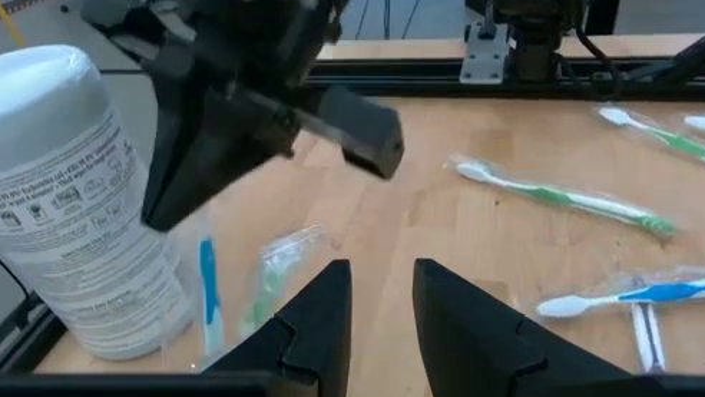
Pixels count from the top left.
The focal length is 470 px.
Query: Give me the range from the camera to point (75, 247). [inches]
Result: 10.8
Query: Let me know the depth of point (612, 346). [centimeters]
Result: 31.3
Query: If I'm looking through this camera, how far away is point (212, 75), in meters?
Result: 0.216
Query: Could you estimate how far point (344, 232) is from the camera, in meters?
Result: 0.427
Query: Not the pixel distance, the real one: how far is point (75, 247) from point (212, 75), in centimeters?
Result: 14.8
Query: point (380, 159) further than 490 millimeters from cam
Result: no
